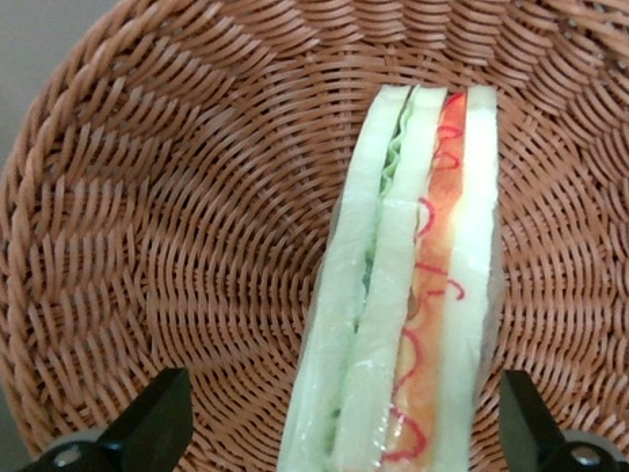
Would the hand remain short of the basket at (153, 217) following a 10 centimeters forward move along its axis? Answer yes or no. No.
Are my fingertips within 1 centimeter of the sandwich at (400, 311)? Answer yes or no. No.
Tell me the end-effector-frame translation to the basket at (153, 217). Left 9.4 centimeters, up 3.6 centimeters, forward 8.1 centimeters.
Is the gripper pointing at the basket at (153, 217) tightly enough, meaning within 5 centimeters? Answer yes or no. No.
